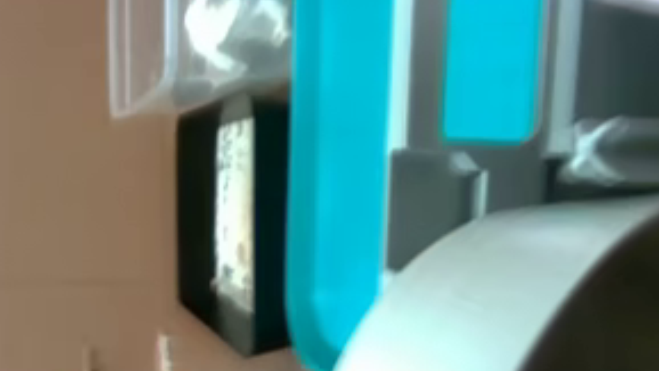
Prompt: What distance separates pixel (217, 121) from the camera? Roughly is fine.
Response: 737 mm

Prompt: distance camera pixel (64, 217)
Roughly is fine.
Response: 1021 mm

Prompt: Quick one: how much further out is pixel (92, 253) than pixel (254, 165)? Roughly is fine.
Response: 545 mm

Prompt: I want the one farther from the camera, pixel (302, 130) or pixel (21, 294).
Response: pixel (21, 294)

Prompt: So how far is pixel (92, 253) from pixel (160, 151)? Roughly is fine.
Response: 174 mm

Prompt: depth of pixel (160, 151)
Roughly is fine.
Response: 1064 mm

